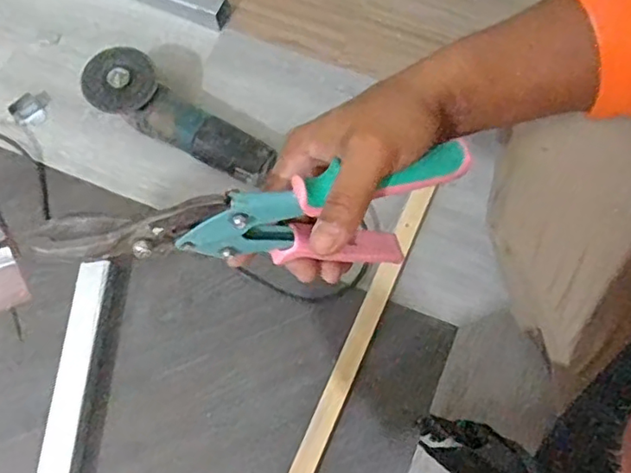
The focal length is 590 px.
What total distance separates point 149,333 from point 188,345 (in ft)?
0.160

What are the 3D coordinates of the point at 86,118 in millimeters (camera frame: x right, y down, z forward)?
(-325, -168, 845)

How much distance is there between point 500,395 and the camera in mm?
724

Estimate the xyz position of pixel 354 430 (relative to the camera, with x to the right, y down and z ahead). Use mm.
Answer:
(48, 236, 723)

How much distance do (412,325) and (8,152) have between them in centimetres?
59.3

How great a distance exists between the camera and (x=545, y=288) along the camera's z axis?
45.3 centimetres

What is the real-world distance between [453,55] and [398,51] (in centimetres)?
55.5

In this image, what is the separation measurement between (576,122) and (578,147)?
0.017 m

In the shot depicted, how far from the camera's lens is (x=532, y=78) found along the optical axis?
34.9cm

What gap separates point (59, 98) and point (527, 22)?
0.706 metres

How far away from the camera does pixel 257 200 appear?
32.7 cm

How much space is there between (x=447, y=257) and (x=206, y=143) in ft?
1.135

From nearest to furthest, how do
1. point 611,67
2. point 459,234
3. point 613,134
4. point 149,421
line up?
point 611,67 < point 613,134 < point 149,421 < point 459,234

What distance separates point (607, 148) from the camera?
15.50 inches

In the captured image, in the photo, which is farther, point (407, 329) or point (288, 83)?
point (288, 83)

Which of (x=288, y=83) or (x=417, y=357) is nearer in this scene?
(x=417, y=357)

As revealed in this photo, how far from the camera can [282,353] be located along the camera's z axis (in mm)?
736

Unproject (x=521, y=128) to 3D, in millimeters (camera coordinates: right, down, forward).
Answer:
(142, -75, 409)

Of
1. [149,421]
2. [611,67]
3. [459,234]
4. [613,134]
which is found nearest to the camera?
[611,67]

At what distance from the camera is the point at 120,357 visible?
72.2 centimetres

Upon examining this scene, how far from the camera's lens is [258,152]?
2.508 ft

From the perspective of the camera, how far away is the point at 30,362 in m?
0.741

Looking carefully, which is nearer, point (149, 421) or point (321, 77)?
point (149, 421)
